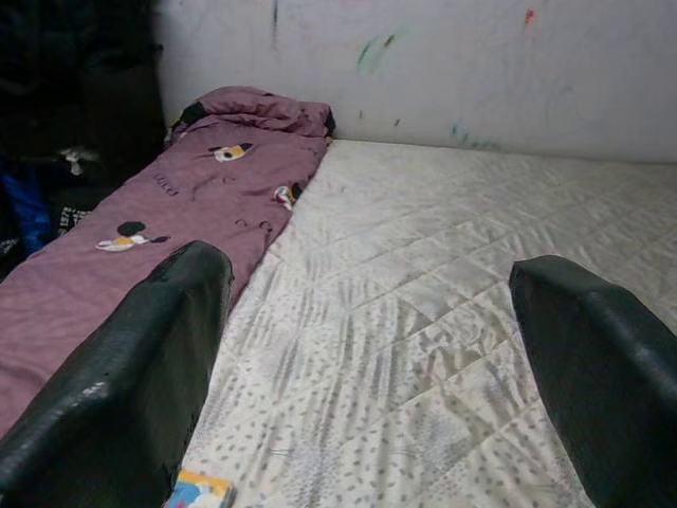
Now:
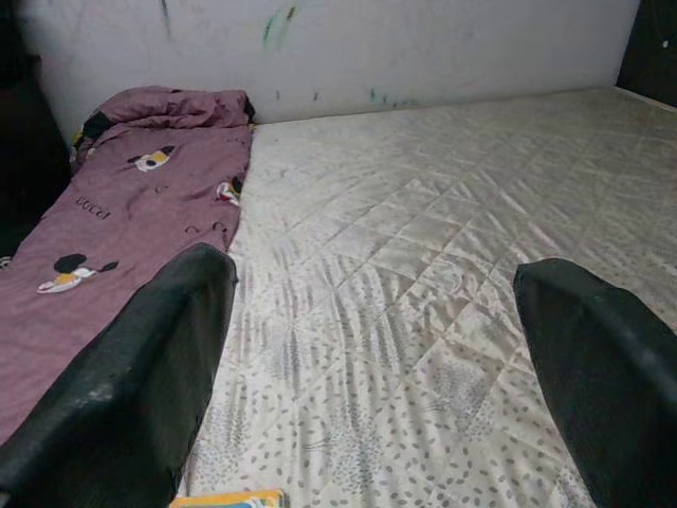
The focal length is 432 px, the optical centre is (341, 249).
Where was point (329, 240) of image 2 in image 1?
[363, 262]
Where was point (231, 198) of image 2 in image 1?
[285, 202]
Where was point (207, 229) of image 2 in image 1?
[255, 225]
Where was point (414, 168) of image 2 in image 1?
[472, 211]
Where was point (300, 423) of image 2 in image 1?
[272, 428]
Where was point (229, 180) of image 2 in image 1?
[289, 185]
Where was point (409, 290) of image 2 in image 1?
[423, 330]
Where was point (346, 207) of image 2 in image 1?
[391, 235]
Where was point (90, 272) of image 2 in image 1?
[144, 240]
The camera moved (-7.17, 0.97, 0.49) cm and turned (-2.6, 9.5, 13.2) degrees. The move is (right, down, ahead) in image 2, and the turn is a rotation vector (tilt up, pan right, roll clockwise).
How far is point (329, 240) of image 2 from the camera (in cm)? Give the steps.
In image 1: (363, 262)
Lens distortion: small
With the camera's turn undone = (363, 262) rotated by (2.6, -9.5, -13.2) degrees = (292, 245)
Shift in x = 292 - 329 = -37 px
Pixels from centre = 292 - 341 = -49 px
Depth = (focal length * move right - pixels from centre * move ahead) / shift = (432 * (-7.17) - (-49) * 0.49) / (-37) = (-3097.44 - (-24.01)) / (-37) = -3073.43 / (-37) = 83.1 cm
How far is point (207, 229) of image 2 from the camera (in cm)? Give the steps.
In image 1: (255, 225)
Lens distortion: small
With the camera's turn undone = (255, 225) rotated by (2.6, -9.5, -13.2) degrees = (172, 234)
Shift in x = 172 - 207 = -35 px
Pixels from centre = 172 - 341 = -169 px
Depth = (focal length * move right - pixels from centre * move ahead) / shift = (432 * (-7.17) - (-169) * 0.49) / (-35) = (-3097.44 - (-82.81)) / (-35) = -3014.63 / (-35) = 86.1 cm
